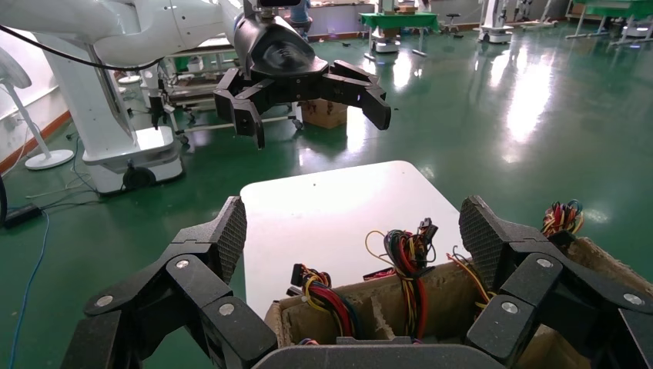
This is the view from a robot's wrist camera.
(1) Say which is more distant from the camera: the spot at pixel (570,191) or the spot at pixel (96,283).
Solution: spot at pixel (570,191)
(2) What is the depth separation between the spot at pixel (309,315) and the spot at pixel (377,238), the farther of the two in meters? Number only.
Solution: 0.45
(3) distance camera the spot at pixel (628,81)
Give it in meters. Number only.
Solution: 3.35
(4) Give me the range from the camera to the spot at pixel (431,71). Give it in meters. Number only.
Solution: 3.93
